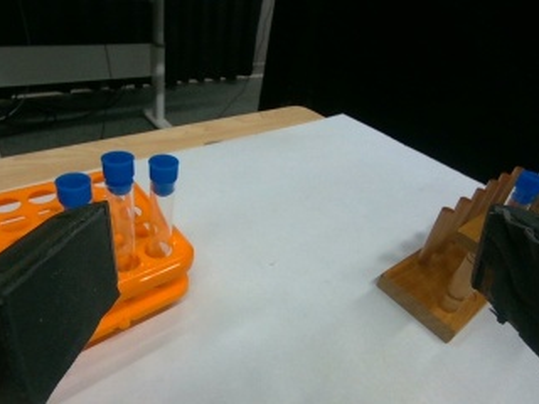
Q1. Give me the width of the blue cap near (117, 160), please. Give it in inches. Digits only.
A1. 0.6

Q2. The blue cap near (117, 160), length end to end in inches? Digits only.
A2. 0.9

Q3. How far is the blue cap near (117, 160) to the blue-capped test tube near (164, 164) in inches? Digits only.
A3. 1.0

